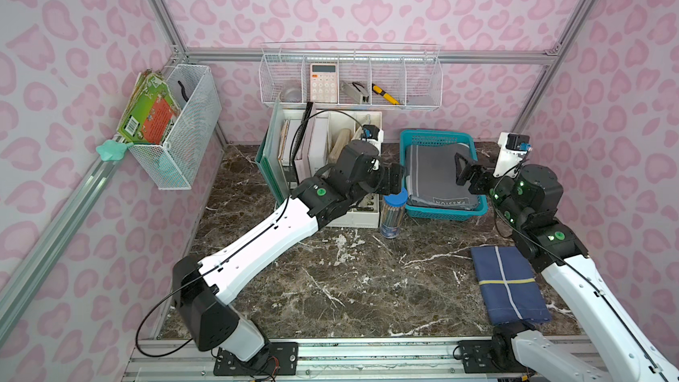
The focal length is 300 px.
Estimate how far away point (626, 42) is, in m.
0.759
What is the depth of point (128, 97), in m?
0.683
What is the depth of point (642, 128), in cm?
72.0
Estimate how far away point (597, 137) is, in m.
0.856
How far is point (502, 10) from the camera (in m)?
0.886
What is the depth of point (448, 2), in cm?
87.5
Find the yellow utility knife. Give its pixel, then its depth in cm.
(386, 95), 99.8 cm
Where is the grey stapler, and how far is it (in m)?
(354, 89), 1.011 m
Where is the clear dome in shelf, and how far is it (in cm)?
(293, 95), 99.9 cm
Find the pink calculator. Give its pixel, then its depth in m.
(323, 76), 0.964 m
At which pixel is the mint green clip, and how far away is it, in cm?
(108, 151), 63.3 cm
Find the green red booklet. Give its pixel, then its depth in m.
(152, 106), 0.746 m
